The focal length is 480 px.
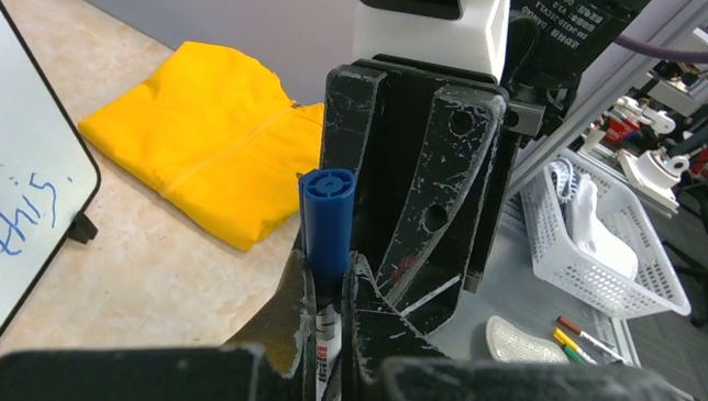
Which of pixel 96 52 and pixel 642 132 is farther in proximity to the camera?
pixel 642 132

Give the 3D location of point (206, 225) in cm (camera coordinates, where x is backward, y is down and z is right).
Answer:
(-54.3, 2.9, -17.2)

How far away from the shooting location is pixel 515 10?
0.693ft

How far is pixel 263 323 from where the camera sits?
3.51 inches

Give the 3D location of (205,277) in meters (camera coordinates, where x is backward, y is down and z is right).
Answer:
(-0.513, 0.084, -0.164)

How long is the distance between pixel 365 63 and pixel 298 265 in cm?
9.2

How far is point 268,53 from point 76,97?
31.9cm

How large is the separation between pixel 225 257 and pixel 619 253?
71.2cm

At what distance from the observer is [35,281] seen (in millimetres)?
393

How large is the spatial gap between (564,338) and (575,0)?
2.152 ft

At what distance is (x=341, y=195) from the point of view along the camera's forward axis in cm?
10.4

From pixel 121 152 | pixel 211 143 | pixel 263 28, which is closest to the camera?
pixel 121 152

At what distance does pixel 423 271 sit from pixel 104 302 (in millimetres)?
369

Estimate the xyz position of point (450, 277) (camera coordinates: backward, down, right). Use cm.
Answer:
(-19.4, 3.1, 3.9)

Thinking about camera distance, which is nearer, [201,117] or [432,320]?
[432,320]

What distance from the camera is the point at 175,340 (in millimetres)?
451

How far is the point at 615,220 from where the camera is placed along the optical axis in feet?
3.381

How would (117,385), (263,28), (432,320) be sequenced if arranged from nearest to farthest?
(117,385) < (432,320) < (263,28)

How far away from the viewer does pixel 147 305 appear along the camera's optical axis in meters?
0.459

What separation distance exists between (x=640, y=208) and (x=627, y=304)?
0.869 ft

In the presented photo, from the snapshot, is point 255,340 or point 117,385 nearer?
point 117,385

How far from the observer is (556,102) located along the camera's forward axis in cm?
24.2

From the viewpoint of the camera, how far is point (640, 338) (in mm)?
2652
